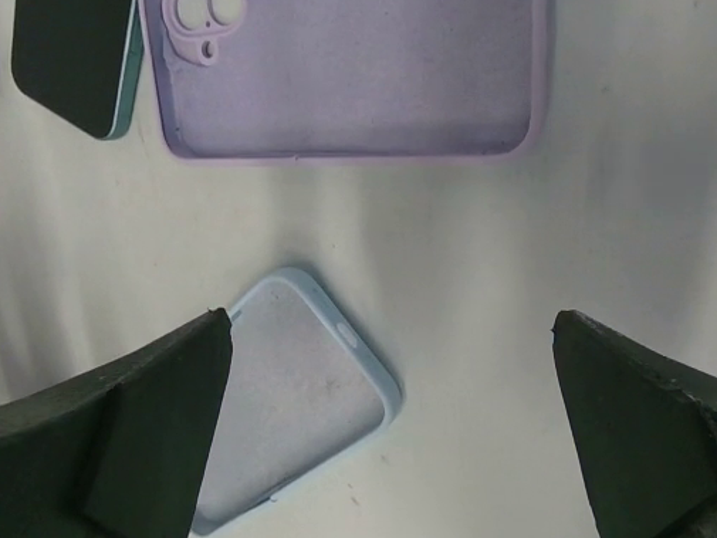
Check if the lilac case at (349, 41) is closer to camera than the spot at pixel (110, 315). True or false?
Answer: true
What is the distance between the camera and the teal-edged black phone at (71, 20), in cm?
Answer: roughly 23.7 centimetres
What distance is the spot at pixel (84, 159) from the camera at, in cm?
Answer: roughly 26.7 centimetres
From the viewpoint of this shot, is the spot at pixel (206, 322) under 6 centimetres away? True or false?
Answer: false
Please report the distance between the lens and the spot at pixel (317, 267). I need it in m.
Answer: roughly 0.220 metres
